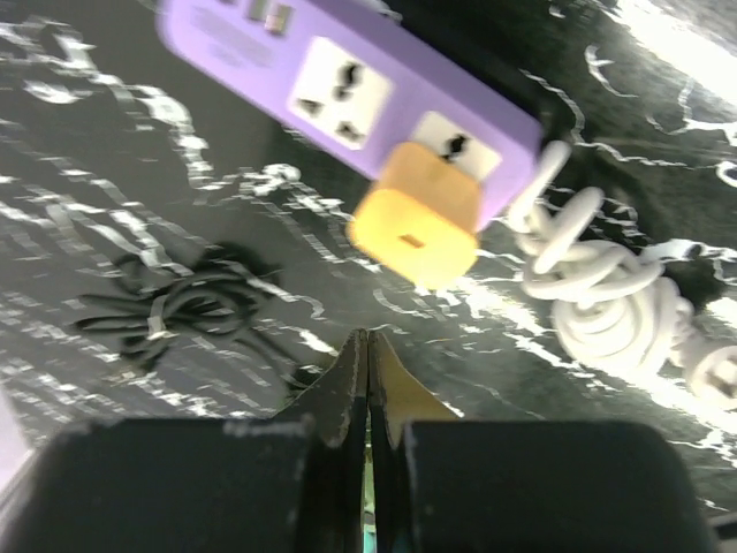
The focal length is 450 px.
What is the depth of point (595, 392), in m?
0.31
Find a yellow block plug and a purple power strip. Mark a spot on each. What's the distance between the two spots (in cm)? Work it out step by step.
Yellow block plug: at (412, 224), depth ≈ 15.8 cm
Purple power strip: at (326, 66), depth ≈ 17.5 cm
Offset in the image plane ≈ 7.1 cm
Depth offset = 17.5 − 15.8 = 1.7 cm
Distance = √(offset in the image plane² + depth offset²) = √(7.1² + 1.7²) = 7.3 cm
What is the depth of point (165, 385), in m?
0.48
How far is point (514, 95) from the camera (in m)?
0.19
